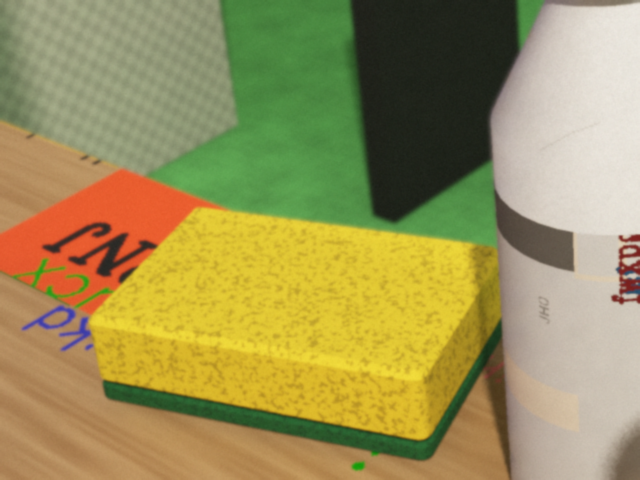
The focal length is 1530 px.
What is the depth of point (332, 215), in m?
1.777
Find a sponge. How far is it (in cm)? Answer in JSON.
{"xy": [304, 330], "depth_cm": 41.6}
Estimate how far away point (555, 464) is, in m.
0.364
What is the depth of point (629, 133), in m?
0.315
